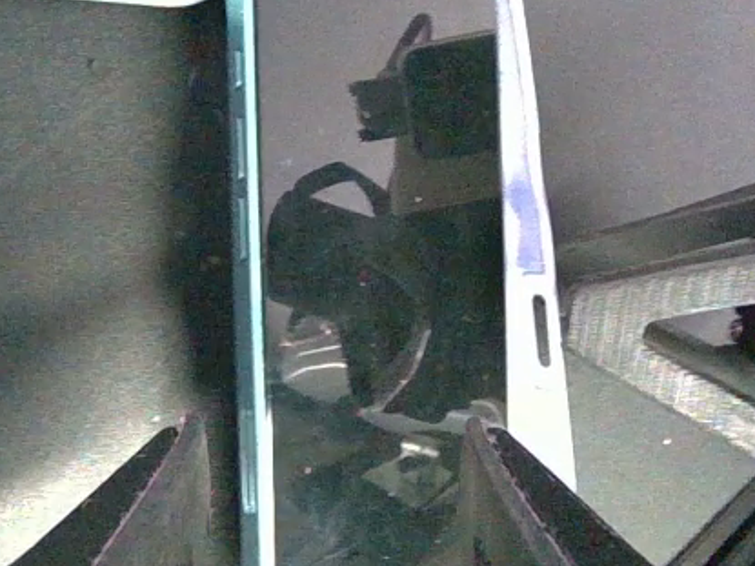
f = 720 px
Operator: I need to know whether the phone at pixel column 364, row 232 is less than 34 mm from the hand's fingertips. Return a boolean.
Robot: false
